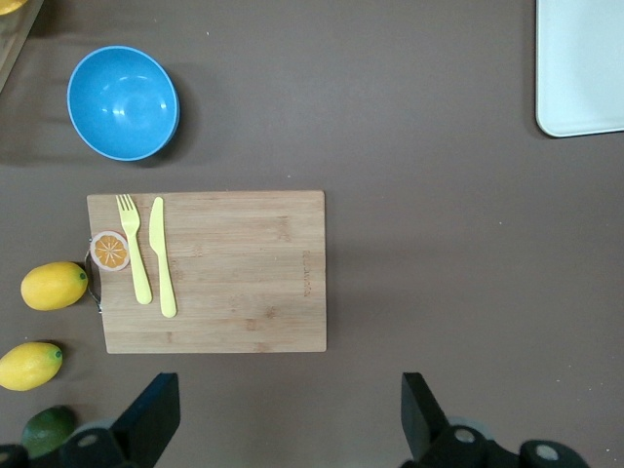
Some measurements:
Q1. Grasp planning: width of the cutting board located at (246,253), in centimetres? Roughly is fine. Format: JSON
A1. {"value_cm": 32}

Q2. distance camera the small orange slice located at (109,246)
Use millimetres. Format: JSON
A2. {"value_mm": 526}

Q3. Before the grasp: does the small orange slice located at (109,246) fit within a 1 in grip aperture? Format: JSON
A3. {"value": false}

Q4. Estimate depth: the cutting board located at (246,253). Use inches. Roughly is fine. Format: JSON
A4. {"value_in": 21}

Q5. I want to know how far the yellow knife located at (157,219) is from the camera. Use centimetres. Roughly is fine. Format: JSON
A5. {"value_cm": 52}

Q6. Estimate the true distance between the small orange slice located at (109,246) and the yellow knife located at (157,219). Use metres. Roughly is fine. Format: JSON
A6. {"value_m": 0.08}

